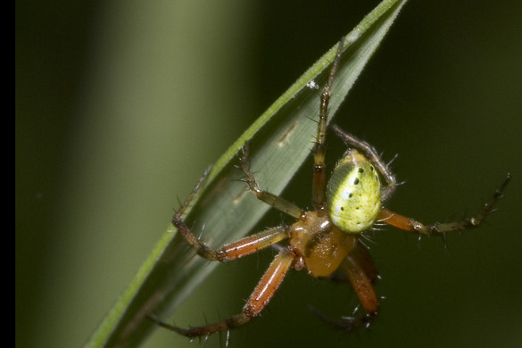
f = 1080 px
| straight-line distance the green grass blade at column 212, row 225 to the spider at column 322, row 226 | 1.1cm. |
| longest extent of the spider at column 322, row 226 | 1.7cm. |
